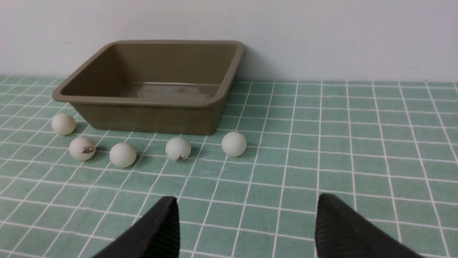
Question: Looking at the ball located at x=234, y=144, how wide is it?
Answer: Around 0.040 metres.

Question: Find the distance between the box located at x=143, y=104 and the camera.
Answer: Around 0.511 metres.

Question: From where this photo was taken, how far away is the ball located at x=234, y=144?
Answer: Around 0.500 metres.

